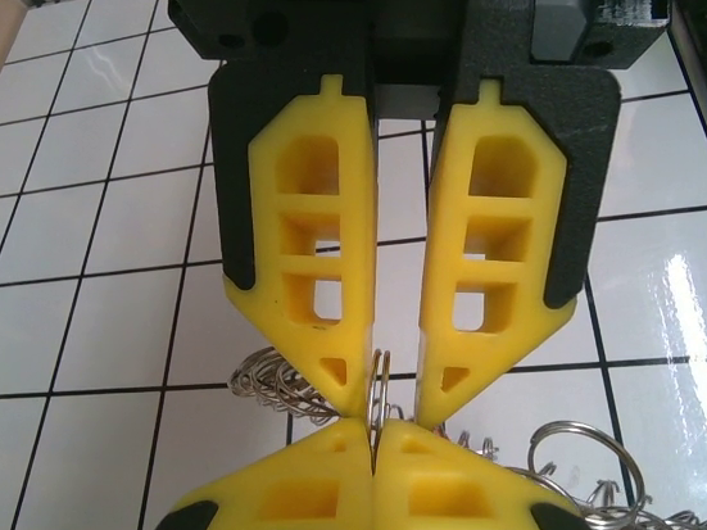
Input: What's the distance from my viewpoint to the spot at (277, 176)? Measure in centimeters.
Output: About 9.0 centimeters.
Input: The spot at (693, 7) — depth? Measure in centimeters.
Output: About 38.1 centimeters.
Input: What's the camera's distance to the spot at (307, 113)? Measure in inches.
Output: About 3.4 inches.
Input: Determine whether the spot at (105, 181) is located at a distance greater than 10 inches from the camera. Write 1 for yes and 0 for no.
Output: 1
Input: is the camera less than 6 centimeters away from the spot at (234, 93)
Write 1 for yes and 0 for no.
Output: 0
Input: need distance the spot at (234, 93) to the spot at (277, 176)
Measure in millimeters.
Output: About 16 millimeters.
